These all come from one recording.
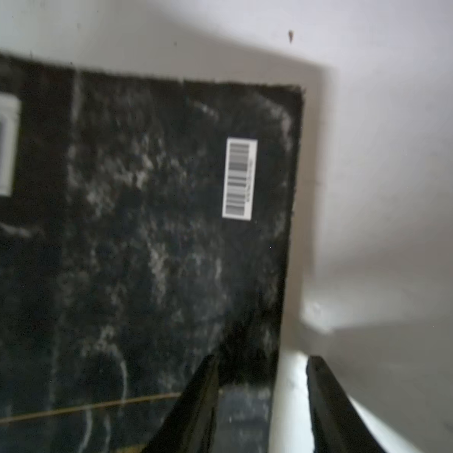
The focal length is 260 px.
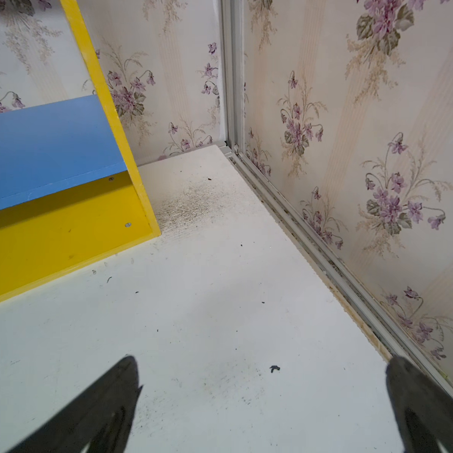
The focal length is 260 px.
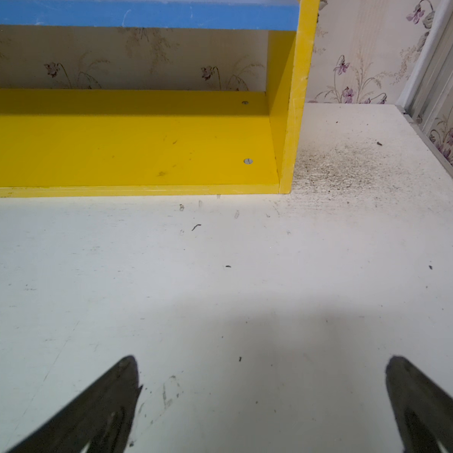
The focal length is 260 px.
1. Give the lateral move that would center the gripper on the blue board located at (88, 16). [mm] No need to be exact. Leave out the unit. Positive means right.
-99
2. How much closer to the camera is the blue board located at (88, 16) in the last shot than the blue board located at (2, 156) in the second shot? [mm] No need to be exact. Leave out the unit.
168
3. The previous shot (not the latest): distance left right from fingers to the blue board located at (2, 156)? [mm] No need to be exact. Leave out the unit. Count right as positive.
-320
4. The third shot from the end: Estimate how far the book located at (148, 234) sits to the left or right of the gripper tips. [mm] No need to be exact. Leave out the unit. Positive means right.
-43
